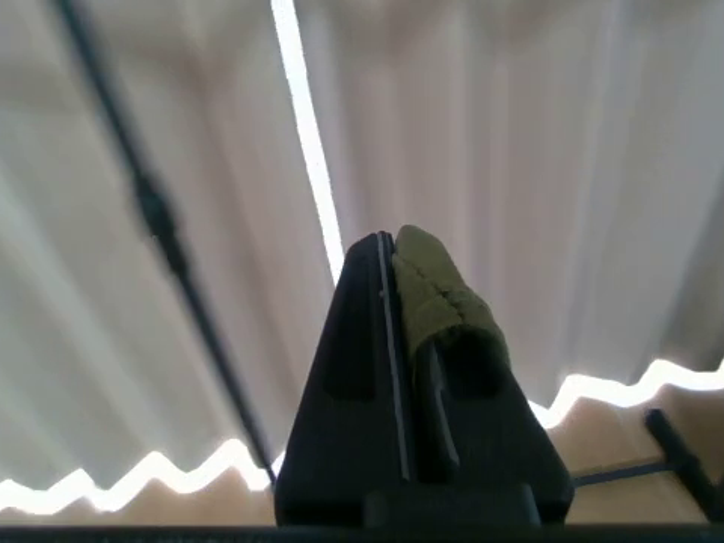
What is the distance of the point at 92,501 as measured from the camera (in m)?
1.068

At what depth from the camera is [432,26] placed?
0.565 m

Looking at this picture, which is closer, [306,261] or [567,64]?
[567,64]

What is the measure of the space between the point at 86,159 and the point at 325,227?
325 millimetres

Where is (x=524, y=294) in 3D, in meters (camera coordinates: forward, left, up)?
(0.871, -0.285, -0.038)

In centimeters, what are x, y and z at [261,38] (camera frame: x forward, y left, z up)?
(54.0, 11.3, 26.2)

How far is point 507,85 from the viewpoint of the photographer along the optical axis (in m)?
0.659

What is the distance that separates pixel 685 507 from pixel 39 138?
119.5 centimetres

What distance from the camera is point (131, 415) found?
0.973 m

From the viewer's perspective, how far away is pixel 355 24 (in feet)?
1.878

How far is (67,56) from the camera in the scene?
21.47 inches

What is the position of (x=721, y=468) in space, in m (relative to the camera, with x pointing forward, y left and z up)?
(0.929, -0.679, -0.373)

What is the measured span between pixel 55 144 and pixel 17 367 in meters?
0.438

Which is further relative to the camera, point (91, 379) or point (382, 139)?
point (91, 379)

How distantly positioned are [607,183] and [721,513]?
0.625m

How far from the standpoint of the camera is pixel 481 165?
0.698 m

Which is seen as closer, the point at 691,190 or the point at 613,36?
the point at 613,36

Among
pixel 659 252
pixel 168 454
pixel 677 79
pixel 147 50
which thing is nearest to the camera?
pixel 147 50

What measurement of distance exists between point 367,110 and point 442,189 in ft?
0.512

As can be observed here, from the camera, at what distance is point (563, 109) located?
0.653m

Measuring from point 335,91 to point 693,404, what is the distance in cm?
99.2

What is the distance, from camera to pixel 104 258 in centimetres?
71.2

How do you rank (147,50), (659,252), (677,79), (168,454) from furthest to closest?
(168,454) → (659,252) → (677,79) → (147,50)
